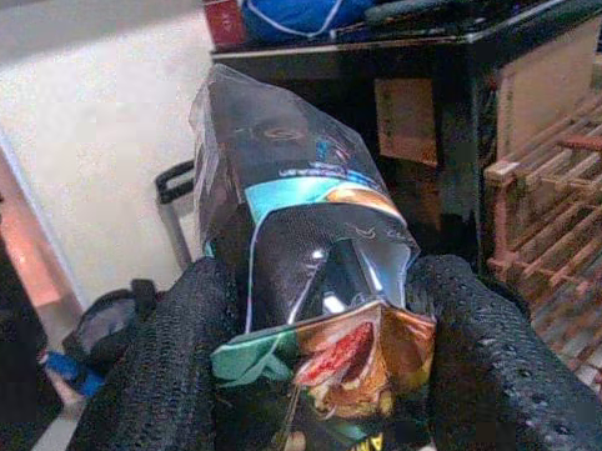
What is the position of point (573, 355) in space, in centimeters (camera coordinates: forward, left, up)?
(94.9, -50.8, -24.2)

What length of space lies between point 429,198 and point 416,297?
3.244 feet

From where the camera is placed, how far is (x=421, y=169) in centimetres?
102.2

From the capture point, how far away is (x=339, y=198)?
0.094 m

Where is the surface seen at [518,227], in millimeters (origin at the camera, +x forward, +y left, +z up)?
(941, -399, -5)

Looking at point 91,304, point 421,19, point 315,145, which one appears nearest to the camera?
point 315,145

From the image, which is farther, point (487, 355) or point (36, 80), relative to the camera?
point (36, 80)

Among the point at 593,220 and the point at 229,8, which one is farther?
the point at 229,8

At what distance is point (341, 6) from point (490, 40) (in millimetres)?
341

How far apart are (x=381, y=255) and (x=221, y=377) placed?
33mm

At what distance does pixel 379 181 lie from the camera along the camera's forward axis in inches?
4.29

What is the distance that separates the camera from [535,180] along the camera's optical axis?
0.801m

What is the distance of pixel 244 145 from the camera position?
0.112 m

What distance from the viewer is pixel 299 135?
114 millimetres

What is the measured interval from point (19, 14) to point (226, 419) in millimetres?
1144

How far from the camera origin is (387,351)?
0.245ft

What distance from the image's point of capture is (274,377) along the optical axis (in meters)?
0.070

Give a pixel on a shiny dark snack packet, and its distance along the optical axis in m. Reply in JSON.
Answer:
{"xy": [306, 319], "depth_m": 0.073}
